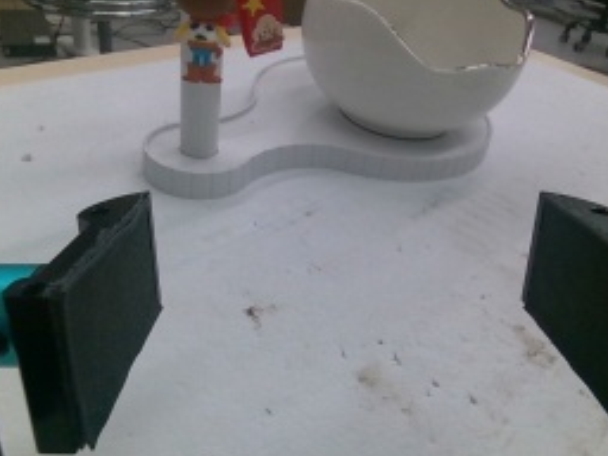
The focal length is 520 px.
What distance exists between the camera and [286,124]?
1.028ft

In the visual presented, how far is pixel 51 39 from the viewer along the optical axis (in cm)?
189.5

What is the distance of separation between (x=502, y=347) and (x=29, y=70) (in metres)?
0.36

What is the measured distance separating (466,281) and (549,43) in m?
3.32

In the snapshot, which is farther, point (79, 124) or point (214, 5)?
point (79, 124)

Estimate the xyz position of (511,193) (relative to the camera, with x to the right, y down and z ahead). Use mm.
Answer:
(127, -21, 315)

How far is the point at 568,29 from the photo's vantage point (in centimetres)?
321.8

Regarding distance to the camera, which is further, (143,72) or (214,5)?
(143,72)

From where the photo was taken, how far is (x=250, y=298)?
213mm

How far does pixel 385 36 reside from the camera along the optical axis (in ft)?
0.86

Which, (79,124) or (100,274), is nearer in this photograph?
(100,274)

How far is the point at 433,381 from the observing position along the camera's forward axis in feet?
0.63

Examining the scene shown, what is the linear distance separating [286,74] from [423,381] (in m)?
0.26

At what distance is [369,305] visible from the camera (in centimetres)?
22.0

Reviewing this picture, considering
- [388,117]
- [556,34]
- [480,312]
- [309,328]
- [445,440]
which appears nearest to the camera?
[445,440]

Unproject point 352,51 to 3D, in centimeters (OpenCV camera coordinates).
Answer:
(2.6, -9.6, 27.7)

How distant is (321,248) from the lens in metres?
0.25

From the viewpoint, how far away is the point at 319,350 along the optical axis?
197 mm

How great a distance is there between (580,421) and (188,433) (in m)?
0.14

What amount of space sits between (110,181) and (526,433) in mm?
217

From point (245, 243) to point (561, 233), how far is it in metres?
0.16

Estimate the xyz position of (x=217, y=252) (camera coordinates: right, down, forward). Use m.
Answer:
(-0.039, 0.011, 0.232)

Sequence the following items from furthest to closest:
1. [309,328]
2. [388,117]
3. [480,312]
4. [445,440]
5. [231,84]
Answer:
[231,84], [388,117], [480,312], [309,328], [445,440]
